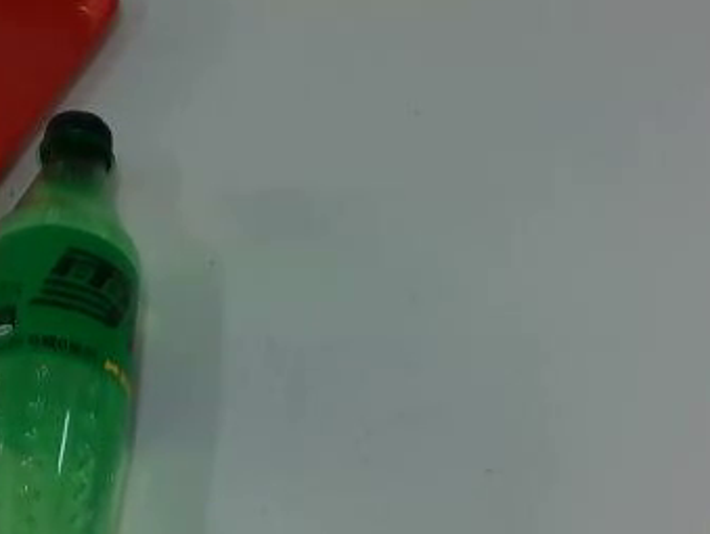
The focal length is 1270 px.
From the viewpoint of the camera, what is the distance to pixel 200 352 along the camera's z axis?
499 mm

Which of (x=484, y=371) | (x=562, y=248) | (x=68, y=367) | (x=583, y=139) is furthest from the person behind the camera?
(x=583, y=139)

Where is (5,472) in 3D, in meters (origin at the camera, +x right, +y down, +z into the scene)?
(-0.112, 0.066, 0.401)

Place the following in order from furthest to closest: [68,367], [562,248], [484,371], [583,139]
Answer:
1. [583,139]
2. [562,248]
3. [484,371]
4. [68,367]

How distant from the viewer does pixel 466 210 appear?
21.78 inches

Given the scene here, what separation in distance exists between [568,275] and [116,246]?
18.4 centimetres

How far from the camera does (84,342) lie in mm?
433

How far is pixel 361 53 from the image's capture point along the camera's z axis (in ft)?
2.056

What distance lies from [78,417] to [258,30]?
279 mm

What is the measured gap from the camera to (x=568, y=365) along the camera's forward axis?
496 millimetres

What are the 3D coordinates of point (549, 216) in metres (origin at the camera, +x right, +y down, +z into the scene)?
(0.082, -0.021, 0.551)

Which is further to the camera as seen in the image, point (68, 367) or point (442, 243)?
point (442, 243)

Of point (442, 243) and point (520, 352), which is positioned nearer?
point (520, 352)

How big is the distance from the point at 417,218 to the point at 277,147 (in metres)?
0.077

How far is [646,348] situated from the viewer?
502mm

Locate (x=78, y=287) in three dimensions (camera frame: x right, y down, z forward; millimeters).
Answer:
(-98, 7, 447)

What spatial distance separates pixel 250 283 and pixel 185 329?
35 millimetres

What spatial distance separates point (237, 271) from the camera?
1.735ft

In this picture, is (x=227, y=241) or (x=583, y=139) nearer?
(x=227, y=241)

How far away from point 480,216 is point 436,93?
3.26 inches

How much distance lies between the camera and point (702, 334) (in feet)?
1.664

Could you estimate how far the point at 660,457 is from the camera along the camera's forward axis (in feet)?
1.534

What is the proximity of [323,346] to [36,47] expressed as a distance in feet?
0.773
